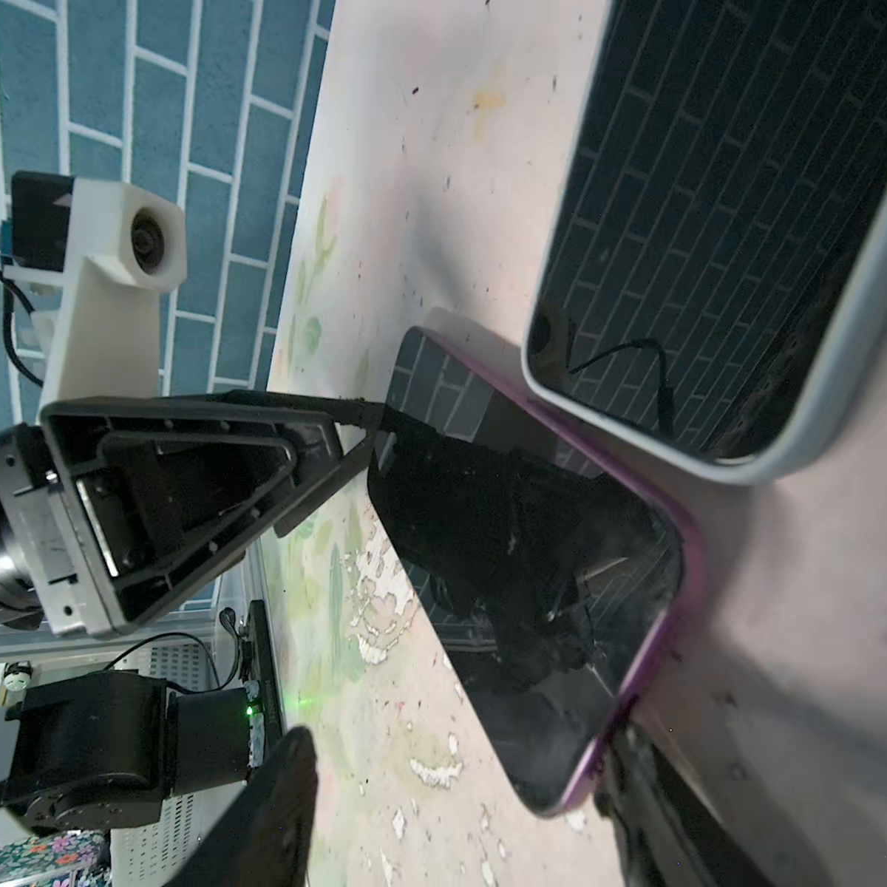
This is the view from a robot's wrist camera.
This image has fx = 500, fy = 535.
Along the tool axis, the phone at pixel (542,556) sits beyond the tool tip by 3.5 centimeters.
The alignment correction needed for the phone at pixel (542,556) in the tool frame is 2.3 centimeters to the right and 1.5 centimeters up.
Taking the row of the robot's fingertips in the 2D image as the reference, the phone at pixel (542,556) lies above it.
